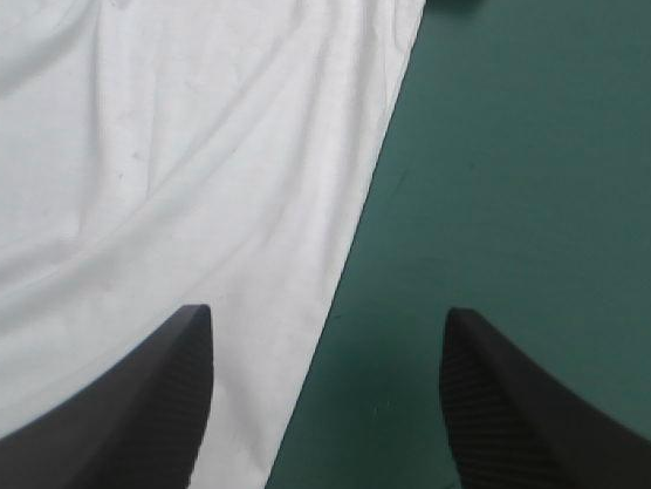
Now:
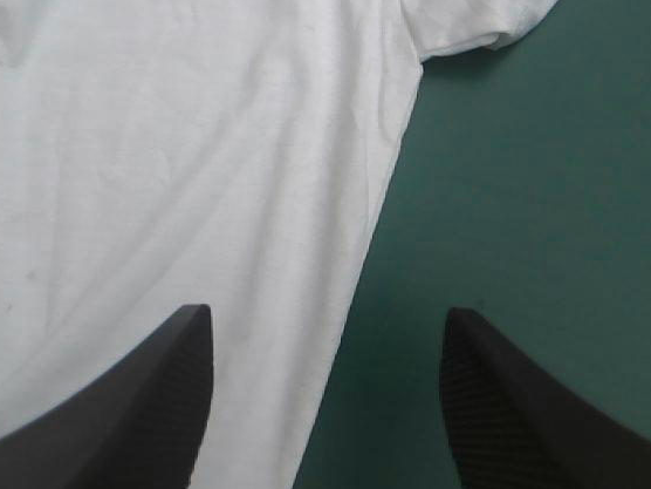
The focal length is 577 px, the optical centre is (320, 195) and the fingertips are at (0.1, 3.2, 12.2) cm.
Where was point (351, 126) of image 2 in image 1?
[373, 38]
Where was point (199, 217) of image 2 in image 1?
[260, 109]
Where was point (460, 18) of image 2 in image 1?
out of view
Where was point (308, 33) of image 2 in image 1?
out of view
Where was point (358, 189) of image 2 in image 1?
[379, 83]
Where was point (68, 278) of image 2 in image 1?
[163, 156]
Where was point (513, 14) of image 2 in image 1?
out of view
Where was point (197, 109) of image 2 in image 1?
[258, 34]
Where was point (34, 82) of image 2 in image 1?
[138, 18]
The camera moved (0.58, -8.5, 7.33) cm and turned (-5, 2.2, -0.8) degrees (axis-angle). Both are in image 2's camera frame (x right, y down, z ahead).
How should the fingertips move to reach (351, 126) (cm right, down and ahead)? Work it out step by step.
In image 1: (373, 38)
Lens distortion: small
With the camera's turn undone = (373, 38) rotated by (5, -2.2, 0.8) degrees = (354, -16)
Parallax in y = -16 - 126 = -142 px
Pixels from centre = -16 - 195 = -211 px
Depth = (focal length * move down - pixels from centre * move ahead) / parallax = (577 * (-8.5) - (-211) * 7.33) / (-142) = (-4904.5 - (-1546.63)) / (-142) = -3357.87 / (-142) = 23.6 cm
Right of the camera = (x - centre x) * depth / focal length = (351 - 320) * 23.6 / 577 = 1.3 cm
Down from the camera = (y - centre y) * depth / focal length = (126 - 195) * 23.6 / 577 = -2.8 cm
Offset = (right, down, depth) - fingertips = (1.3, -2.8, 23.6) - (0.1, 3.2, 12.2) = (1.2, -6.0, 11.4) cm
Between the fingers? no
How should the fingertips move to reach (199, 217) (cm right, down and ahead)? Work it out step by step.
In image 1: (260, 109)
Lens distortion: small
With the camera's turn undone = (260, 109) rotated by (5, -2.2, 0.8) degrees = (238, 55)
Parallax in y = 55 - 217 = -162 px
Pixels from centre = 55 - 195 = -140 px
Depth = (focal length * move down - pixels from centre * move ahead) / parallax = (577 * (-8.5) - (-140) * 7.33) / (-162) = (-4904.5 - (-1026.2)) / (-162) = -3878.3 / (-162) = 23.9 cm
Right of the camera = (x - centre x) * depth / focal length = (199 - 320) * 23.9 / 577 = -5.0 cm
Down from the camera = (y - centre y) * depth / focal length = (217 - 195) * 23.9 / 577 = 0.9 cm
Offset = (right, down, depth) - fingertips = (-5.0, 0.9, 23.9) - (0.1, 3.2, 12.2) = (-5.1, -2.3, 11.7) cm
Between the fingers? no
